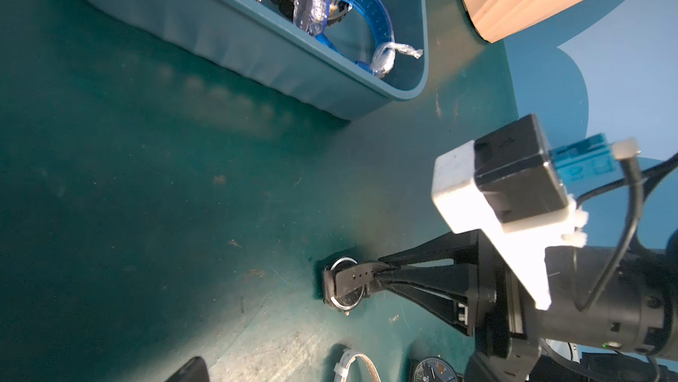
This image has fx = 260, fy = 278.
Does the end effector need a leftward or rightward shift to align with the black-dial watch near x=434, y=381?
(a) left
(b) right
b
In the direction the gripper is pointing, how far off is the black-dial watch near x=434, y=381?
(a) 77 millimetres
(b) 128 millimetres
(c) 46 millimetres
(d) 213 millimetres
a
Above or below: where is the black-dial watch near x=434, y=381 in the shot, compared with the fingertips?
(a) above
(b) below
b
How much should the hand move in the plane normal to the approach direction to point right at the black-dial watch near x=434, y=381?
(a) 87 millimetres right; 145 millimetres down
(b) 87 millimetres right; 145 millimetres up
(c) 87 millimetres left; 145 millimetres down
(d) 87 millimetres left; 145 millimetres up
a
